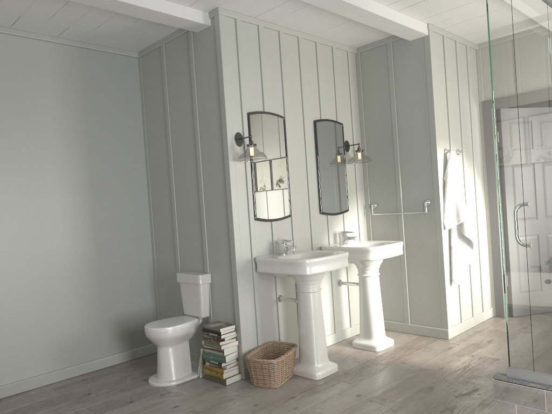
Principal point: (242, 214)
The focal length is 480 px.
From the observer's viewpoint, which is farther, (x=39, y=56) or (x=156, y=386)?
(x=39, y=56)

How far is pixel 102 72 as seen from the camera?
4.16 metres

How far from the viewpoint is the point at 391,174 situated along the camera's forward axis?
4.53 metres

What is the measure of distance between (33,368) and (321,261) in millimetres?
2357

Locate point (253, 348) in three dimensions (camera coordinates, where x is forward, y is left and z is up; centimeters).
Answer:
(366, -8, -103)

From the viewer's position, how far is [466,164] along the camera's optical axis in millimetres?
4606

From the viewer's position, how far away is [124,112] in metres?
4.29

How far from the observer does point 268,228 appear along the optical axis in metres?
3.81

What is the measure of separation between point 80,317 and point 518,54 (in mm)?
3522

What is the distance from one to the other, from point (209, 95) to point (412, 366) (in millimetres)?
2587

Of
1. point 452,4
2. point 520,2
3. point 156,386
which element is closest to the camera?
point 520,2

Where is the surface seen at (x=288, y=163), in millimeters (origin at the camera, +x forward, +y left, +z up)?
(3986, -381, 426)

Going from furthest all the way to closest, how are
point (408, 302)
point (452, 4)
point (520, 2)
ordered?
point (408, 302), point (452, 4), point (520, 2)

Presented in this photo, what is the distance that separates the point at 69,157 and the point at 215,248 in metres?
1.44

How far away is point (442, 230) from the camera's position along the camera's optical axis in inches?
165

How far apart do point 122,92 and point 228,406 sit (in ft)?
9.21

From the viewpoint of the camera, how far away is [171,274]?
13.9 feet

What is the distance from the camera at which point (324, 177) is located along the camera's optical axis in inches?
169

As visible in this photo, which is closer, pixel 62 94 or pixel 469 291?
pixel 62 94

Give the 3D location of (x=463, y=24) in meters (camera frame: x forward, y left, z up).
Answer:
(4.25, -1.98, 1.69)

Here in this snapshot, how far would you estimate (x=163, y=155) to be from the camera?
13.8ft

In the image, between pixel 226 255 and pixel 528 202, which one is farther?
pixel 226 255

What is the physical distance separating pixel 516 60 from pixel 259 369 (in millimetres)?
2438
